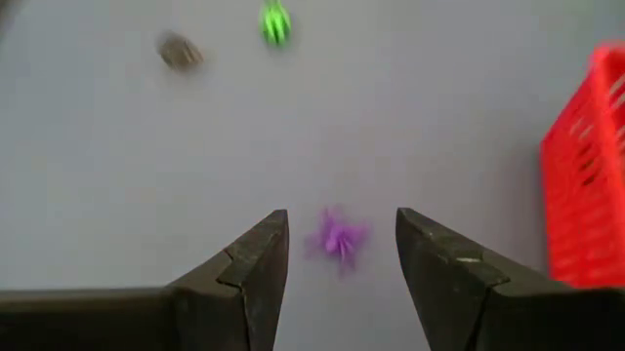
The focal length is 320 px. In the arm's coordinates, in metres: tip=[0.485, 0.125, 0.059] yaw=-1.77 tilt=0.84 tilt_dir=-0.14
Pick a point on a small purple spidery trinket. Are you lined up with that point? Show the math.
Small purple spidery trinket: pixel (338, 237)
Spot straight below the gripper: (337, 263)
Offset right in the image ≈ 0.002 m
Offset up in the image ≈ 0.013 m
Image right, in the arm's axes = (cos(yaw), sin(yaw)) = (cos(-1.77), sin(-1.77)) = (-0.198, -0.980)
Image up, in the arm's axes = (-sin(yaw), cos(yaw)) = (0.980, -0.198)
Move = offset right × image right + offset up × image up = 0.002 × (-0.198, -0.980) + 0.013 × (0.980, -0.198) = (0.012, -0.005) m
New position = tip + move = (0.485, 0.125) + (0.012, -0.005) = (0.497, 0.120) m
Distance to move = √(0.012² + (-0.005)²) = 0.013 m
Lined up (within 0.02 m)? 0.013 < 0.02, so yes
